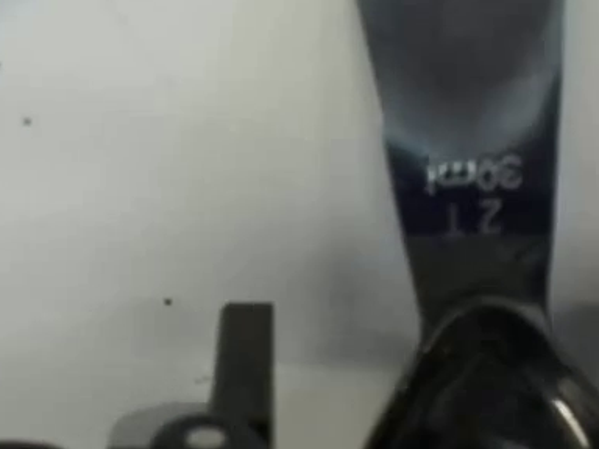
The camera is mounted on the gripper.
How far away from the viewer does the spot at (579, 13) sit?
Answer: about 158 millimeters
I want the one farther from the camera, the silver spoon at (465, 30) or the spot at (339, 346).
Answer: the spot at (339, 346)
Kindly provide the distance between the silver spoon at (465, 30) and the spot at (549, 105).
Answer: about 17 millimeters
is the spot at (451, 240) further away than 300 millimeters from cam
Answer: no
